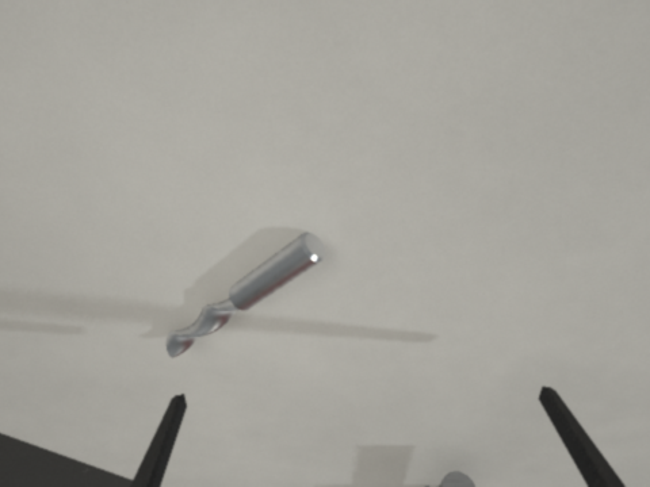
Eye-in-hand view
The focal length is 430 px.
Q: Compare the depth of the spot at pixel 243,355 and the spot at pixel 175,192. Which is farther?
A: The spot at pixel 243,355 lies farther out.
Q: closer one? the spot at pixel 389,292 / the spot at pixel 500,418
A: The spot at pixel 389,292 is nearer the lens.
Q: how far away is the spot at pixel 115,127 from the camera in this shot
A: It's roughly 3.4 in from the lens.
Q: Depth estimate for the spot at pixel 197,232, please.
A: 4.2 in.
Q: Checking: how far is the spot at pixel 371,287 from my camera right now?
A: I'd estimate 4.7 in.
